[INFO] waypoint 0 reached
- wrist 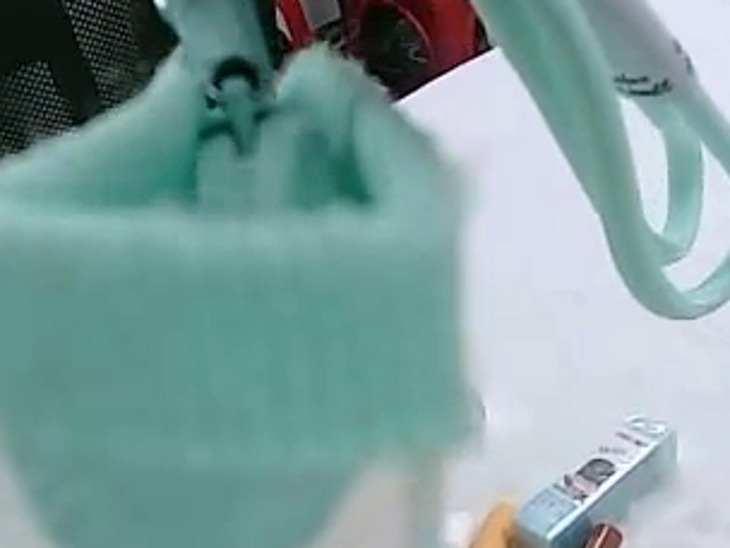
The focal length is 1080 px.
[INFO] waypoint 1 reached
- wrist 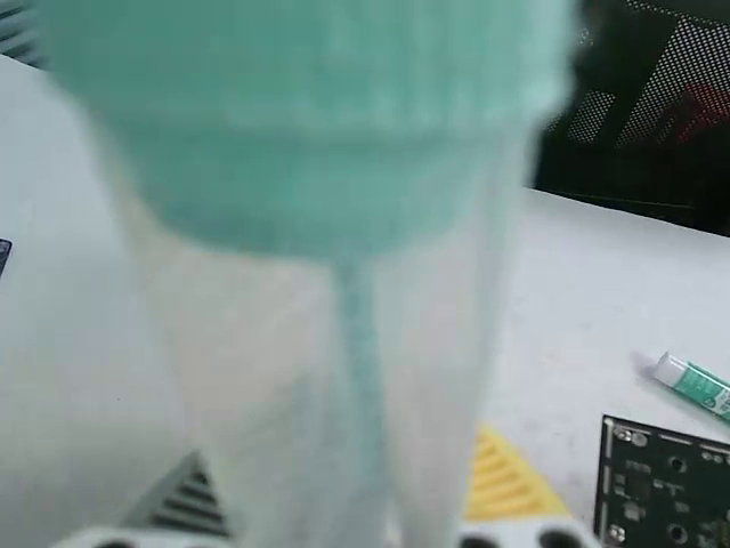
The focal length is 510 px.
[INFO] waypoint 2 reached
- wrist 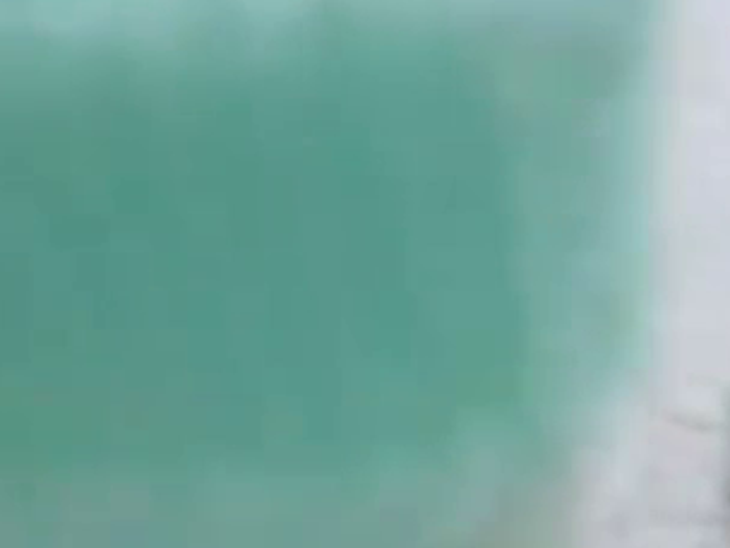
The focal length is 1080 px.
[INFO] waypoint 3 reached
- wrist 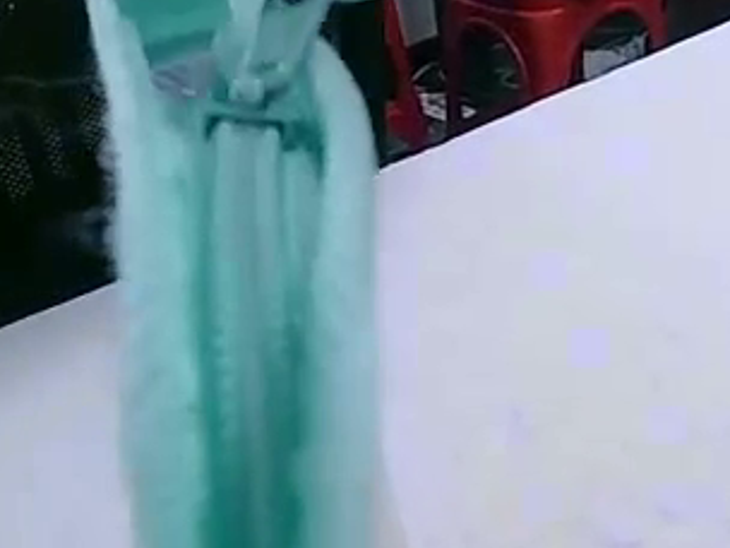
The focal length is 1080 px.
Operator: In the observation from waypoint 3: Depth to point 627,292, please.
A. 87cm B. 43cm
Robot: B
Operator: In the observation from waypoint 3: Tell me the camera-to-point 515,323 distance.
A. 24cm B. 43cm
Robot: B
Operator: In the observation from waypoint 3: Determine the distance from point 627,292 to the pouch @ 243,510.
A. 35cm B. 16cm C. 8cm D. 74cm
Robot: A
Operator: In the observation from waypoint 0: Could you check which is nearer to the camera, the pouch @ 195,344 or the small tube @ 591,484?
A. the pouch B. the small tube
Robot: A
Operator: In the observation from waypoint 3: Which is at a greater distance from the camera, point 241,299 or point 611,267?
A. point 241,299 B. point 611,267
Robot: B
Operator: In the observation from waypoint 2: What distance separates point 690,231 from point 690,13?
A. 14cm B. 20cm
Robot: A
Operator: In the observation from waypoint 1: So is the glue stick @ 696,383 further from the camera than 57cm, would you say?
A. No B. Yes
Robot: A
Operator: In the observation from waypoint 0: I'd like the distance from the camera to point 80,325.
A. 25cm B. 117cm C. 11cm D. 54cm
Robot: C
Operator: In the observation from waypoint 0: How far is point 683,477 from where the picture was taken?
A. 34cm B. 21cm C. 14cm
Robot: A
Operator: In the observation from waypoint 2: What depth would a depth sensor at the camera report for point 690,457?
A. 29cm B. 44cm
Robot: A
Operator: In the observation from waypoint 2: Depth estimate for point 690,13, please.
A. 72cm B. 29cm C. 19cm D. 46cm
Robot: D
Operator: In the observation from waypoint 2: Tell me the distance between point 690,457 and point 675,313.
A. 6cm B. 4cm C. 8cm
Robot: A
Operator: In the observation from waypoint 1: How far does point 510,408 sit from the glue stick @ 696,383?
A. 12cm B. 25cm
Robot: A
